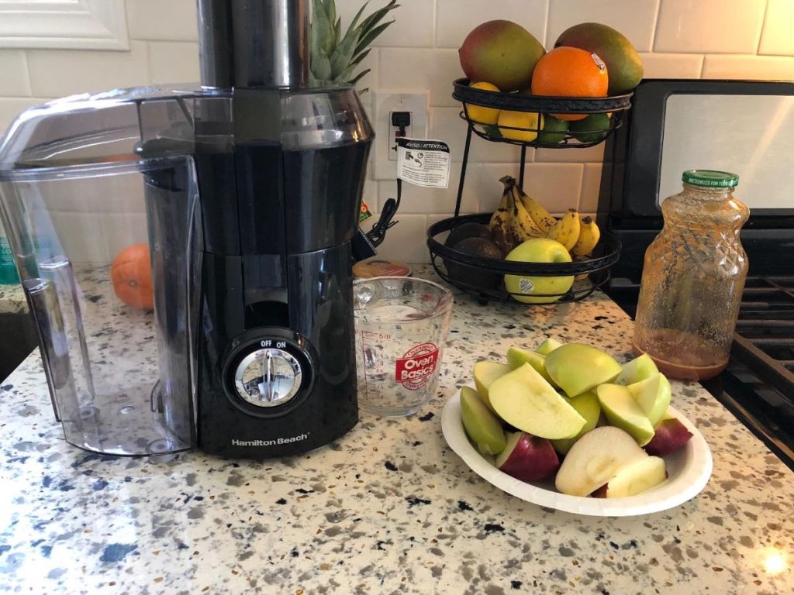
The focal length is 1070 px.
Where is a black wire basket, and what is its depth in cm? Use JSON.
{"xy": [500, 268], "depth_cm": 126.2}
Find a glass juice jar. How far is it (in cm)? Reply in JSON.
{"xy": [693, 279], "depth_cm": 118.6}
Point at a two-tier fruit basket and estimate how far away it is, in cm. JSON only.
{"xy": [521, 137], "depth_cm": 130.5}
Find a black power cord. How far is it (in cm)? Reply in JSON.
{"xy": [391, 202], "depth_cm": 134.9}
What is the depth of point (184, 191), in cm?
93.5
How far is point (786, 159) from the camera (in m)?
1.429
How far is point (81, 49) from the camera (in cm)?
136.0
